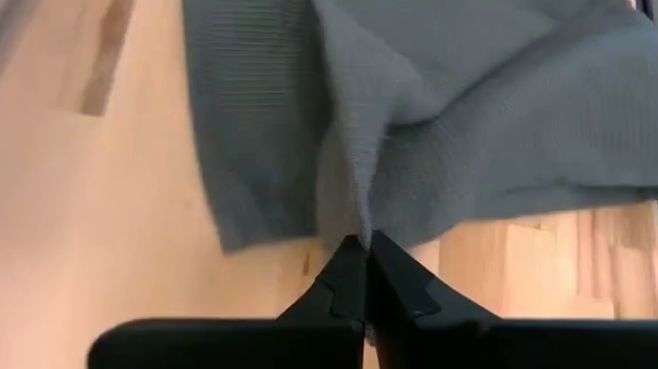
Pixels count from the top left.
Seen from the camera, point [518, 329] lies at a depth of 3 centimeters.
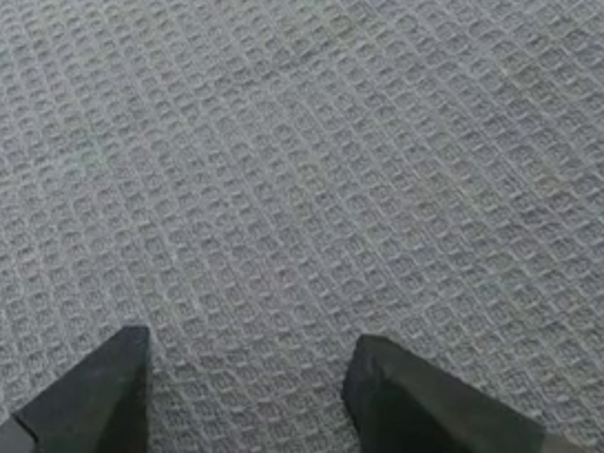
Seen from the camera, point [111, 96] lies at a depth of 14 centimeters.
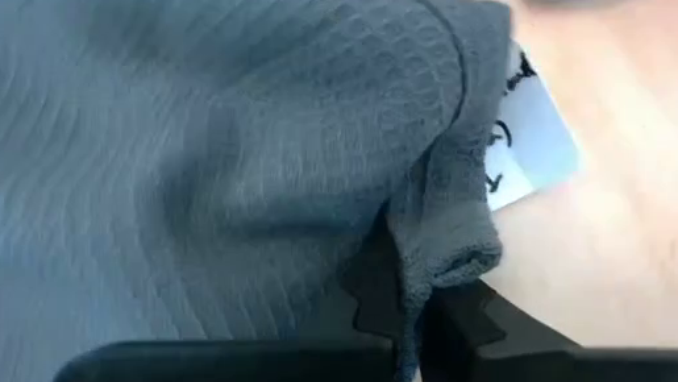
Seen from the camera, point [564, 112] lies at a depth of 11 centimeters.
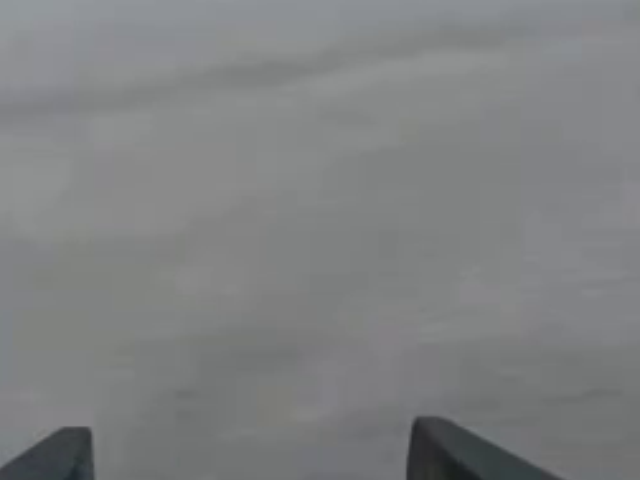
Seen from the camera, point [598, 204] lies at a depth of 17 centimeters.
